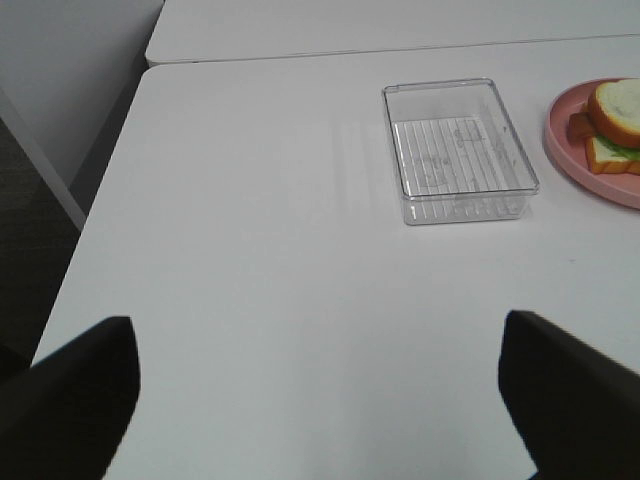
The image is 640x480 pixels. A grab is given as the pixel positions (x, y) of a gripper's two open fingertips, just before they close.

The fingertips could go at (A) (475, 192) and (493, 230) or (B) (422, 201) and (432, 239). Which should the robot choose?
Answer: A

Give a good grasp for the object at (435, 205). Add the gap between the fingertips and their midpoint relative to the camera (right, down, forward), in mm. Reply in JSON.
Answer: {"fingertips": [[381, 158], [402, 156]], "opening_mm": 25, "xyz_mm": [85, -69, 565]}

